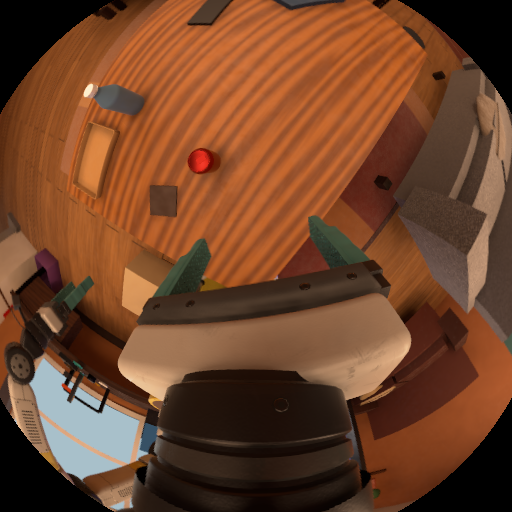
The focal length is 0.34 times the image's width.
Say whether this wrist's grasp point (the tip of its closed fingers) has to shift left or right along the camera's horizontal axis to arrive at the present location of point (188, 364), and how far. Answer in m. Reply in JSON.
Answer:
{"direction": "left", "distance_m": 0.023}

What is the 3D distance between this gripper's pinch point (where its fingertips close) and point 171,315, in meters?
0.131

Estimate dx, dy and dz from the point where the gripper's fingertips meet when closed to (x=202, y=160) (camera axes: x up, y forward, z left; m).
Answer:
(0.191, 0.154, 0.120)

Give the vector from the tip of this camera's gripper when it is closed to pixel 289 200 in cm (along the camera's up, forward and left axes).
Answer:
(14.5, 31.6, -9.8)

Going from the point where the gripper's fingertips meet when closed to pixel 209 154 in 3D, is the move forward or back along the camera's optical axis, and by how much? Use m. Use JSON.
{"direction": "forward", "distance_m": 0.152}

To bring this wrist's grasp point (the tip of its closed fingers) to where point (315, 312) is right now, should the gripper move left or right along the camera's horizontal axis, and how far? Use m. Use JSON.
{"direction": "right", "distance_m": 0.018}

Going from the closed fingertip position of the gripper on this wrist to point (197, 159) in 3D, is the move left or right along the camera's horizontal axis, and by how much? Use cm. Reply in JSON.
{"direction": "left", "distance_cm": 13.1}

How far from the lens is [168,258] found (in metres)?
1.138

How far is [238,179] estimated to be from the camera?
470 millimetres

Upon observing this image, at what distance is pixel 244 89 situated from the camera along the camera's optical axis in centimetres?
33.6

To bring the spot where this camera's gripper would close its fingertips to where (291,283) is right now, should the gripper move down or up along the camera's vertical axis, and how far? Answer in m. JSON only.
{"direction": "down", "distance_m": 0.031}

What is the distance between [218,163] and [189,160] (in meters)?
0.090

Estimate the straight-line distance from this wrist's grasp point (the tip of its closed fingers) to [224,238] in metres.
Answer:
0.388

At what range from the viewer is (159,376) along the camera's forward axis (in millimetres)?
43

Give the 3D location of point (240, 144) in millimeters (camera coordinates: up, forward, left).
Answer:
(309, 421, 43)

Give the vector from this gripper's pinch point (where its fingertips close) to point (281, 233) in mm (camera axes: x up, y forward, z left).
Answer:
(51, 366, -79)

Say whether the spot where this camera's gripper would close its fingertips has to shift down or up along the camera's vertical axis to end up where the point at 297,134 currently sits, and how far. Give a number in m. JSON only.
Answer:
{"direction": "up", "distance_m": 0.321}

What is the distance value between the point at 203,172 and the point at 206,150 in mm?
52

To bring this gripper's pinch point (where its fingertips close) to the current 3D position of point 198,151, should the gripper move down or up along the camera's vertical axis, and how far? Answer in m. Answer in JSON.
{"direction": "up", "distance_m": 0.211}
